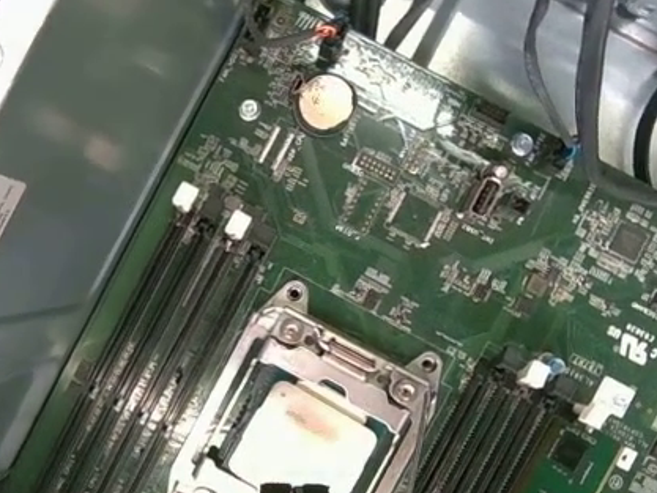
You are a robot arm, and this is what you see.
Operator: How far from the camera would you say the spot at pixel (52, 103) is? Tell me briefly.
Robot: 4.7 inches, roughly.
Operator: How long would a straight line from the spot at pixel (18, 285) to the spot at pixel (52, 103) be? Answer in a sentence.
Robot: My estimate is 2.0 inches.
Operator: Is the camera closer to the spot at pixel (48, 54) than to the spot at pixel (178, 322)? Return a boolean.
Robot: true
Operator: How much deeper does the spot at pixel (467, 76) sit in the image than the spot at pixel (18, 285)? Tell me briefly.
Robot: About 4.2 inches.
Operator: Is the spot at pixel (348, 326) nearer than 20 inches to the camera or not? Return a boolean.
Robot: true
